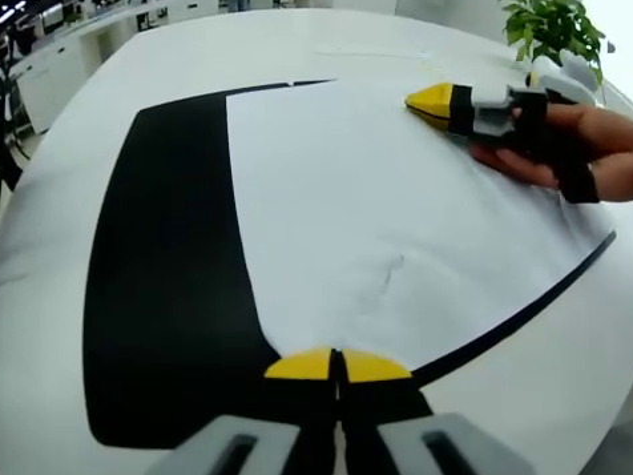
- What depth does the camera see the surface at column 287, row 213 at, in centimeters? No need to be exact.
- Maybe 17 centimeters.
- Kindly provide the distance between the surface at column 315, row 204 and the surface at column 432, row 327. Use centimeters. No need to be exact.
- That's roughly 10 centimeters.
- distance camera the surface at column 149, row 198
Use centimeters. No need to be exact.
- 18 centimeters, roughly.
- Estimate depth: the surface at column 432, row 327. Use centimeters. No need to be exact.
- About 13 centimeters from the camera.
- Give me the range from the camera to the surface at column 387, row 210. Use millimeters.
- That's 176 millimeters.
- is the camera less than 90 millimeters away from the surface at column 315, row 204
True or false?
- False
